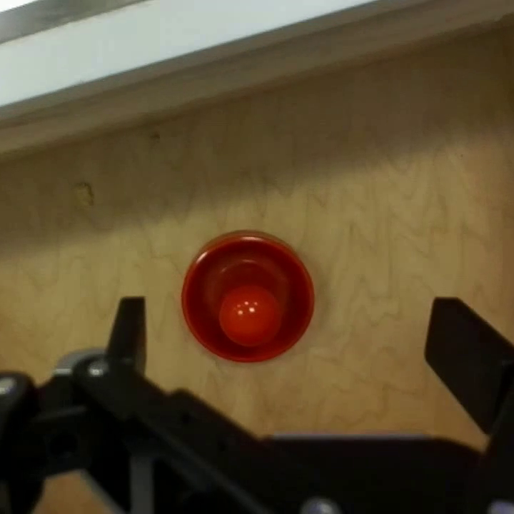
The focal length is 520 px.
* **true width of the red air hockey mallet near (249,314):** 0.08 m
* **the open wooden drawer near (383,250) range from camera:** 0.31 m
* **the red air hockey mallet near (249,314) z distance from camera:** 0.27 m
